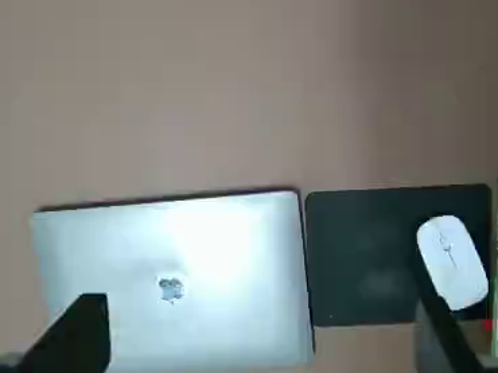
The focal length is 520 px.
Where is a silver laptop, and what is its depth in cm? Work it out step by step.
Location: (201, 276)
Edge pixels: (47, 298), (304, 277)
Span in pixels = √((304 − 47)² + (298 − 277)²) = 258 px
True span ≈ 30.2 cm
Distance from the camera = focal length × true span ÷ span in pixels = 520 × 30.2 ÷ 258 = 60.9 cm
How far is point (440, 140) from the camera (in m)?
0.577
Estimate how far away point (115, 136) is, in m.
0.581
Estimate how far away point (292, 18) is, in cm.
55.8
